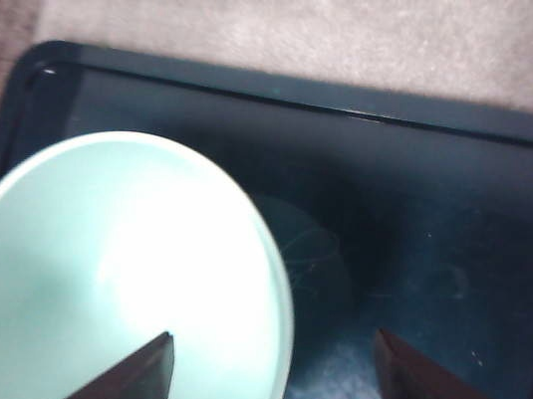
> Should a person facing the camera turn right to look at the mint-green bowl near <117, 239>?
yes
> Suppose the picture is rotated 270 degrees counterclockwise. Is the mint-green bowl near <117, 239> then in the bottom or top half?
top
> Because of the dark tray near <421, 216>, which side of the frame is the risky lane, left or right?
right
